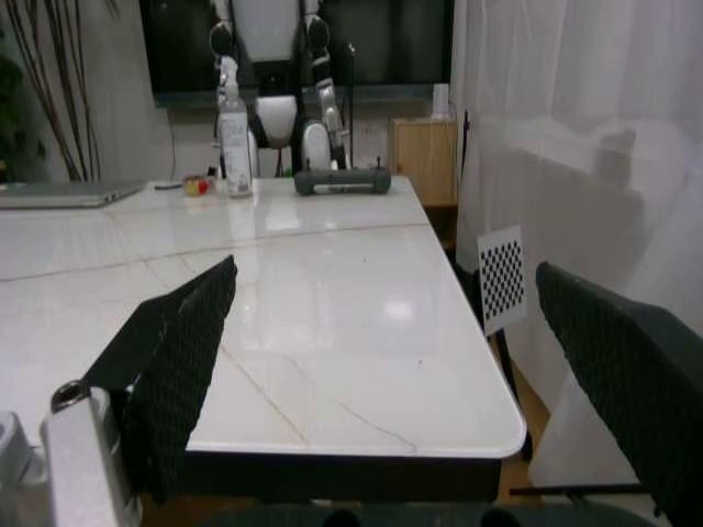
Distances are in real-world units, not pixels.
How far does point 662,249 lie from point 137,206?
1.066 meters

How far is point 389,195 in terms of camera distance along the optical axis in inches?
30.30

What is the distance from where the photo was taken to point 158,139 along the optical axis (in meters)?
2.615

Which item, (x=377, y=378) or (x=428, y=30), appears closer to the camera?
(x=377, y=378)

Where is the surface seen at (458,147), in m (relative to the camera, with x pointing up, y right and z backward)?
(0.534, 0.687, -2.224)

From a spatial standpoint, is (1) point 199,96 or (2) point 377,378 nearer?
(2) point 377,378

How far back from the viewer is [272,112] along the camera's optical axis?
1.089m

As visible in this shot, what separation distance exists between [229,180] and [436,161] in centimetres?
171.6

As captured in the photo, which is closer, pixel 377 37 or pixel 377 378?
pixel 377 378

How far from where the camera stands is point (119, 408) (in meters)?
0.068

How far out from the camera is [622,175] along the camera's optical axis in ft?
3.028

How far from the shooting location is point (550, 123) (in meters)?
1.245

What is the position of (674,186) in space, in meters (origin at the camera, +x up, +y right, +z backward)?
(0.122, 0.711, -0.767)

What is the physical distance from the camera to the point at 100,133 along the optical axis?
2618mm

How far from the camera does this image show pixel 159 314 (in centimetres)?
8.8

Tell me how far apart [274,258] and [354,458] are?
302mm

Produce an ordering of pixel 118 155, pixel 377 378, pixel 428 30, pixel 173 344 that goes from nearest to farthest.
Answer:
pixel 173 344
pixel 377 378
pixel 428 30
pixel 118 155

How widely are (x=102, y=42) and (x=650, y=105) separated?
3.044 m

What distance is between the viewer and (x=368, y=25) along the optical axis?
7.340ft

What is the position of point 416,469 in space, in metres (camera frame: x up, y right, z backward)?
(-0.102, 0.044, -0.230)

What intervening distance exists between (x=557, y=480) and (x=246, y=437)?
1.009 m

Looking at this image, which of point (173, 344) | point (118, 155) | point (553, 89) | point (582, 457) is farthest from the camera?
point (118, 155)

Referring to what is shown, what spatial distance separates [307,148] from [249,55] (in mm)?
262
